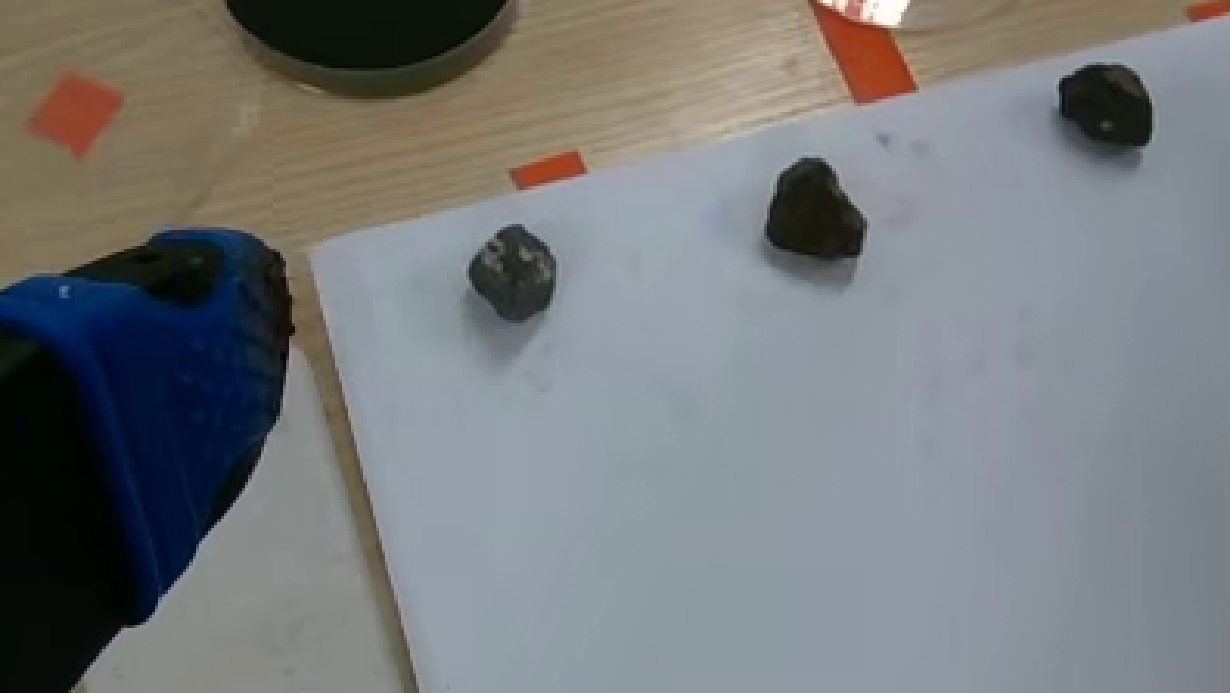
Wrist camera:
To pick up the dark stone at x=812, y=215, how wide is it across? About 22 mm.
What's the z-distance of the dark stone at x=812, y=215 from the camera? About 319 mm.
